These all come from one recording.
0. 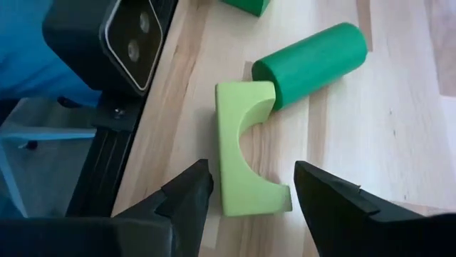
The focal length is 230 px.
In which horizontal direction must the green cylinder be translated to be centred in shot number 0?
left
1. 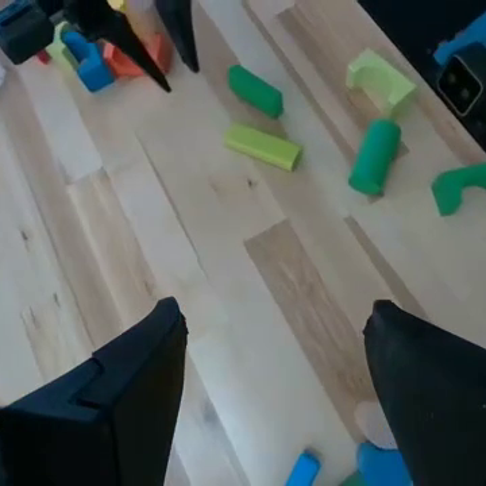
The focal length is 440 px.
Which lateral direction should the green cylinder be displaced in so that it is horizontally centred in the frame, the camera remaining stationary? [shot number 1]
left
